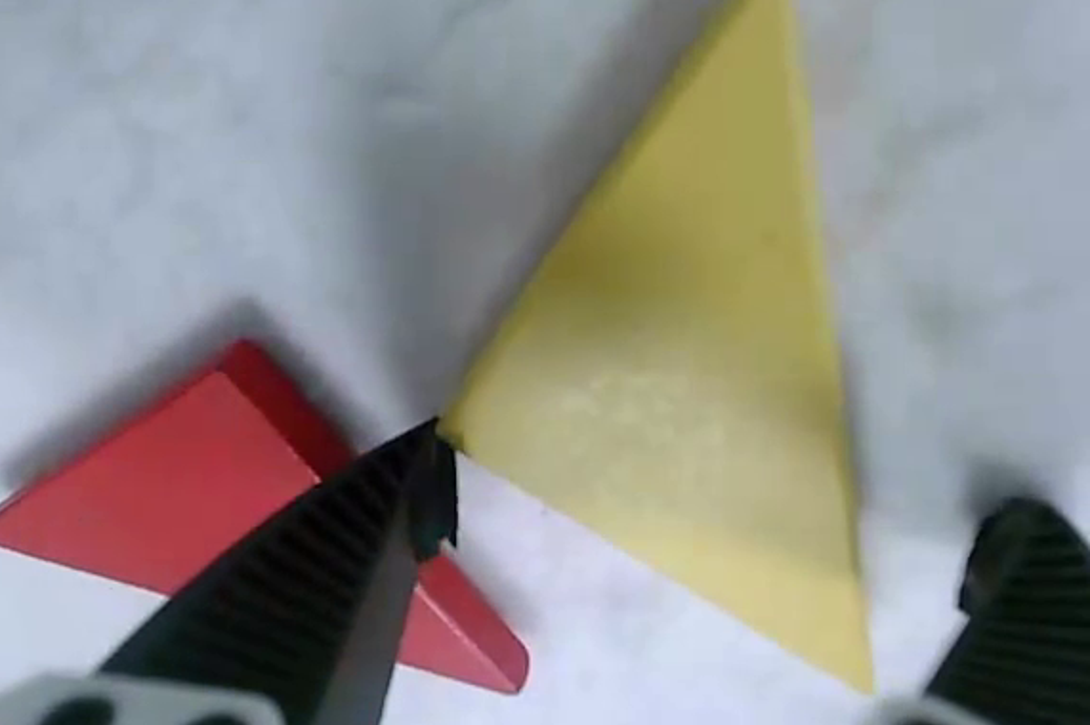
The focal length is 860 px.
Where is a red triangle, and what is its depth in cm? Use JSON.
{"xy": [142, 512], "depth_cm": 13.2}
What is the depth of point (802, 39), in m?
0.086
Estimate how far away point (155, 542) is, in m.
0.136
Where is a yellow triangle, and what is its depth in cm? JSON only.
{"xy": [655, 393], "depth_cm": 10.7}
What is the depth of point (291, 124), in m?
0.102
